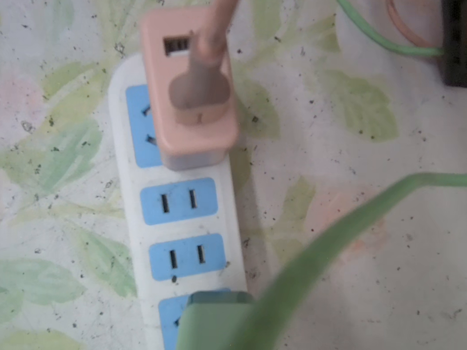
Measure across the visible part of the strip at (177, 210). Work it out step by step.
True size ≈ 5.0 cm
Opposite edges: (126, 218), (235, 202)
Size in pixels = √((235 − 126)² + (218 − 202)²) = 110 px
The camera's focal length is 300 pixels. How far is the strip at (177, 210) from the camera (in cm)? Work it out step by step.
Depth = focal length × true size / size in pixels = 300 × 5.0 / 110 = 13.6 cm
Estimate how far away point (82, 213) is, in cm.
15.9
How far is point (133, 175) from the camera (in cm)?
13.3
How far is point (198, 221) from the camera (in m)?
0.136
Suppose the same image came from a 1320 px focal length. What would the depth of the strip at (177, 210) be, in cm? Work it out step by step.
Depth = focal length × true size / size in pixels = 1320 × 5.0 / 110 = 60.0 cm
